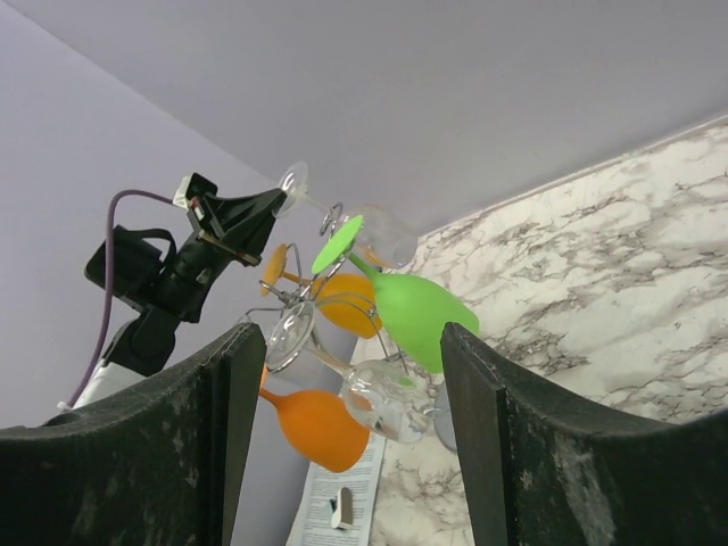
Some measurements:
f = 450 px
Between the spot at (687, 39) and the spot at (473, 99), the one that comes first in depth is the spot at (687, 39).
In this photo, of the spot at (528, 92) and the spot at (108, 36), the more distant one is the spot at (108, 36).
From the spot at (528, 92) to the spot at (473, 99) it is 81 mm.
